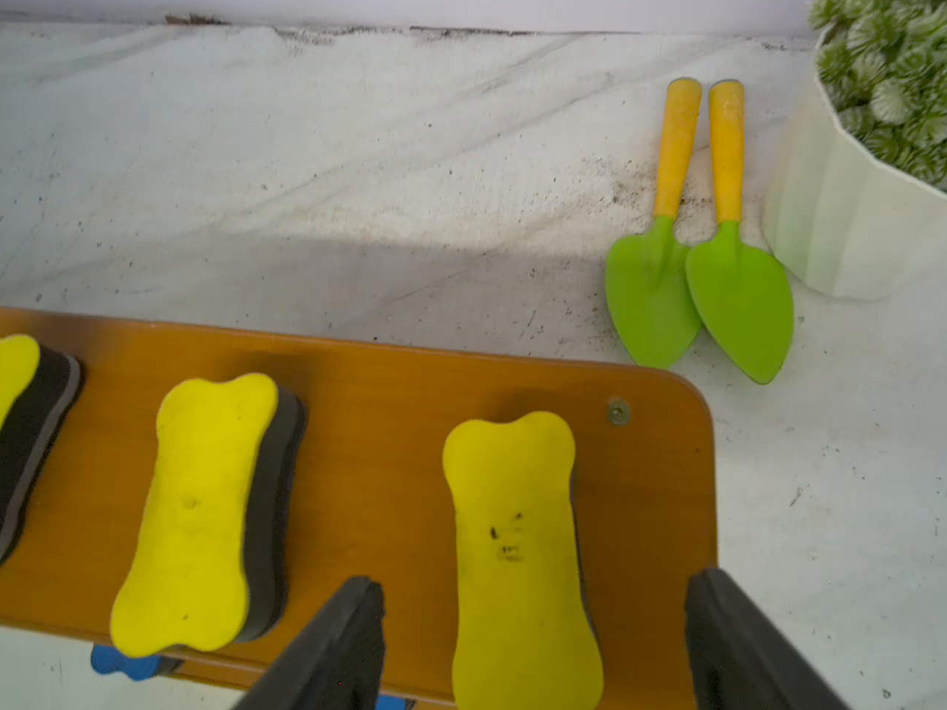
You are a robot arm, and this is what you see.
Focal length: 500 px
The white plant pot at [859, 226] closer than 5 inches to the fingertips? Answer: no
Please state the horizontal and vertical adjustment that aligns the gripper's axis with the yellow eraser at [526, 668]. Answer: left: 0.1 inches, down: 1.5 inches
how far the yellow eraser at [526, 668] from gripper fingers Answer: 1.6 inches
